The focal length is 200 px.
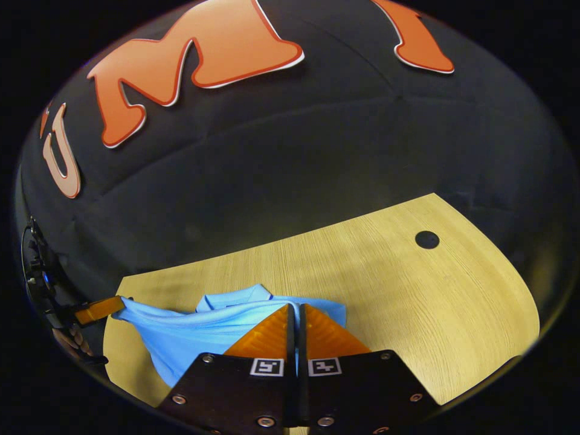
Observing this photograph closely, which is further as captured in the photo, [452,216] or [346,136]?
[452,216]

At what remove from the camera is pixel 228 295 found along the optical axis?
344mm

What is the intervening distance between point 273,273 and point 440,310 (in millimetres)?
323

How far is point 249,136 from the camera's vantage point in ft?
0.839

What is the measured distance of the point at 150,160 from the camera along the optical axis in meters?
0.246

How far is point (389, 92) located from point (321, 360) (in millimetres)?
358

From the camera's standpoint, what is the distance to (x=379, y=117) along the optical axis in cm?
24.8

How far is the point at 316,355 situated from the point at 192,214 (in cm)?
35.6

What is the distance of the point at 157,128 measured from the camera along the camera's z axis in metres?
0.209

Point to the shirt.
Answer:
(195, 329)

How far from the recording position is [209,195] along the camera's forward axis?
32.5 cm

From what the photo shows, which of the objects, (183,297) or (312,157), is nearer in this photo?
(312,157)

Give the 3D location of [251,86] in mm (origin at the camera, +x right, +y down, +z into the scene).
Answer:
(-52, -196, 195)

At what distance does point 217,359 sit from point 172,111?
1.015 feet

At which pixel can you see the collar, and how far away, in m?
(237,298), 0.336 m

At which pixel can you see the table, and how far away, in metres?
(418, 302), 0.228 metres

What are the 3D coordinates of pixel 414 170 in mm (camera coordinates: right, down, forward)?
(266, -118, 342)

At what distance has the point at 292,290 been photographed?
0.327 metres

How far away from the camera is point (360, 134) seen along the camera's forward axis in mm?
272

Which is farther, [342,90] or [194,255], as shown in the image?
[194,255]
